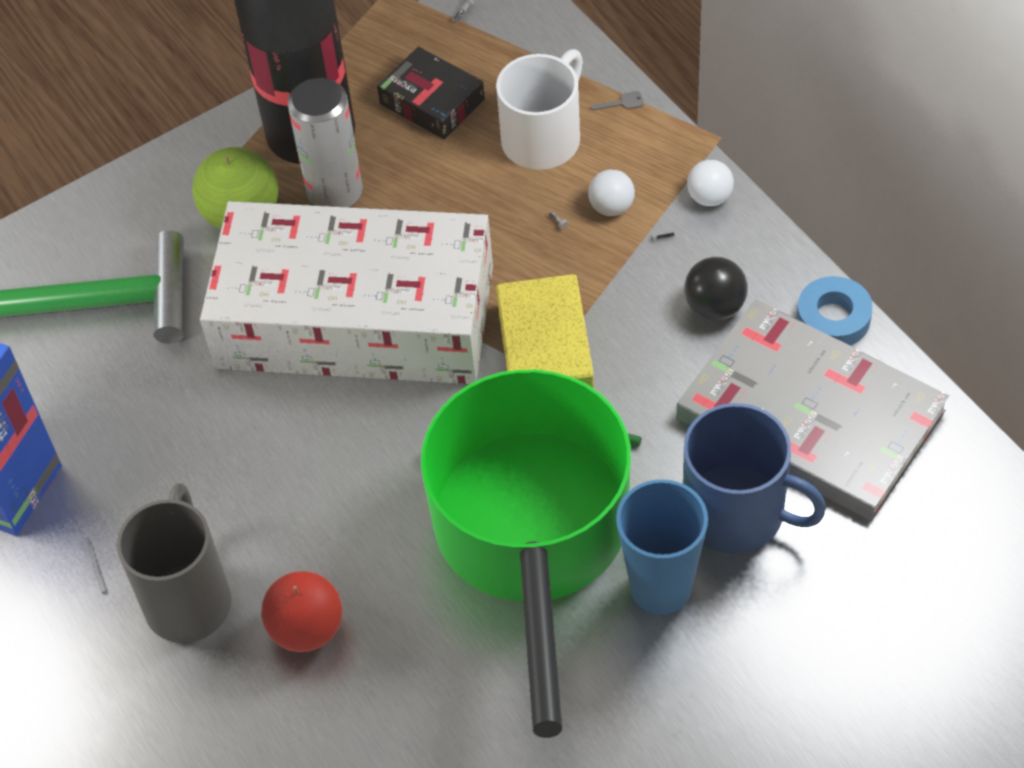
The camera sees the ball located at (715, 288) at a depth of 1.81 meters.
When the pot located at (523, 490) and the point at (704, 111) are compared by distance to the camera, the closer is the pot located at (523, 490).
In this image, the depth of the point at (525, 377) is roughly 1.72 meters.
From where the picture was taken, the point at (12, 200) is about 2.80 meters away.
